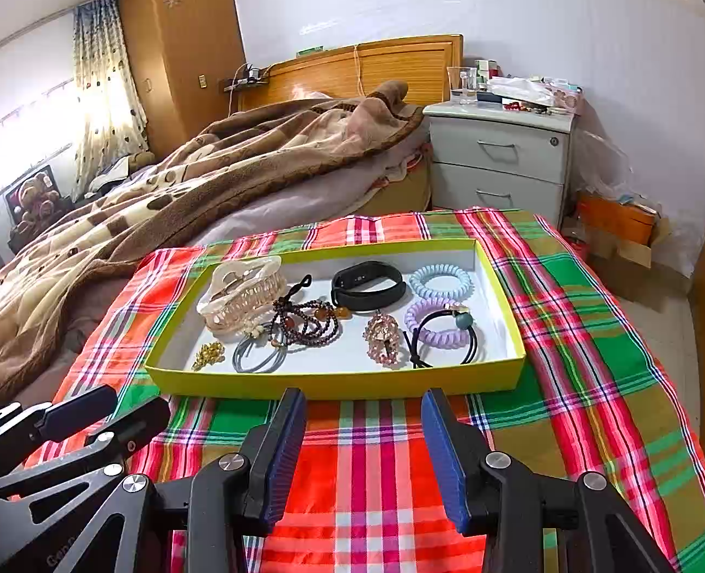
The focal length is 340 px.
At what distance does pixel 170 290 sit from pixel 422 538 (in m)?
0.373

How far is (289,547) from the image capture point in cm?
14.0

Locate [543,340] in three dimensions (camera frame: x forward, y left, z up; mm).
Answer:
(228, -148, -40)

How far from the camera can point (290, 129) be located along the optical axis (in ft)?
3.604

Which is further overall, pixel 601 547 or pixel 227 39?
pixel 227 39

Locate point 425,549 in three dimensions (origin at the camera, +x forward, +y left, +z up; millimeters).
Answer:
(132, -37, -136)

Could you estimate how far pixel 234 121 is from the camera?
51.73 inches

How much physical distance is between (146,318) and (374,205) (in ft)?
2.081

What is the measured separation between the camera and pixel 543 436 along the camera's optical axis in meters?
0.169

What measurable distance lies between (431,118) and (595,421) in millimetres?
868

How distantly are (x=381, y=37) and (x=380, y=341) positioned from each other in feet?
5.018

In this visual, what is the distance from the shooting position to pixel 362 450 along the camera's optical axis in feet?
0.610

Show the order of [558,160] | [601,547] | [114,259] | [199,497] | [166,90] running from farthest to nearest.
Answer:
1. [166,90]
2. [558,160]
3. [114,259]
4. [199,497]
5. [601,547]

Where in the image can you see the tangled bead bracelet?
[307,324]

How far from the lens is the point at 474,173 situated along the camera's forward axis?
2.787 feet

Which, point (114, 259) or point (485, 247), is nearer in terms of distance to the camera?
point (485, 247)

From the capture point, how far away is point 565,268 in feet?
0.954

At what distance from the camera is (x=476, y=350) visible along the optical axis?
0.740 feet
